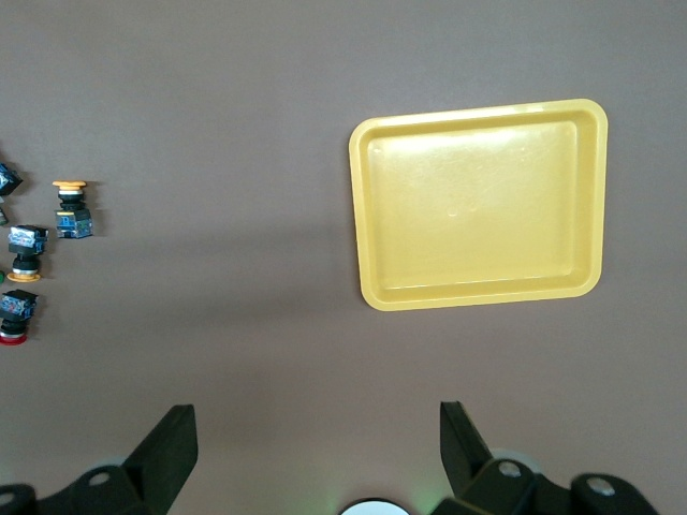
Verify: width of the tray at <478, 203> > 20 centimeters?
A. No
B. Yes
B
